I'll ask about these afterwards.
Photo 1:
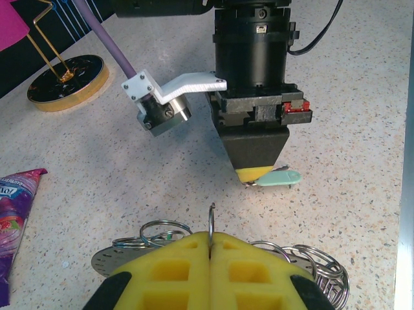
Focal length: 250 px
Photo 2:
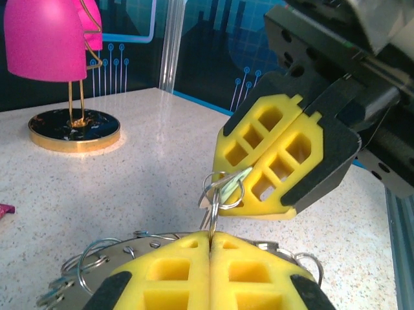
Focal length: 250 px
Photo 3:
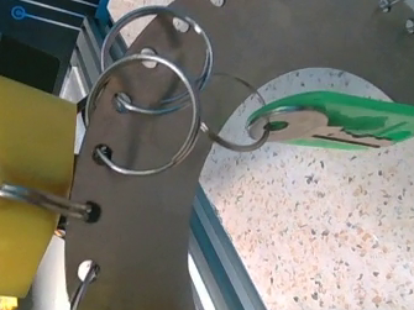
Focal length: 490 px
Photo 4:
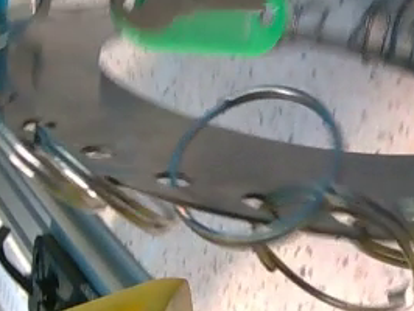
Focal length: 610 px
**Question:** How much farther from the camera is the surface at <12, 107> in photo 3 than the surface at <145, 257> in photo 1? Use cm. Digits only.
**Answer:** 2.2

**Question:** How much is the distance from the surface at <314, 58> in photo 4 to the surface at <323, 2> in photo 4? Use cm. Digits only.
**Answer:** 2.2

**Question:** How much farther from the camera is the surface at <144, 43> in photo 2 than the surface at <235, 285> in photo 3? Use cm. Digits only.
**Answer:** 45.6

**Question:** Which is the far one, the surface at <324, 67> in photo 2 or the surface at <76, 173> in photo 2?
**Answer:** surface at <76, 173> in photo 2

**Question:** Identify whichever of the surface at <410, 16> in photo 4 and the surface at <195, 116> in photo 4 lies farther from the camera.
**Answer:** surface at <195, 116> in photo 4

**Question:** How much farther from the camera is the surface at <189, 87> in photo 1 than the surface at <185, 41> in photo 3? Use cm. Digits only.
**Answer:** 8.4

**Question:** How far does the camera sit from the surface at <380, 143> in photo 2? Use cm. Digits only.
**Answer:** 11.8

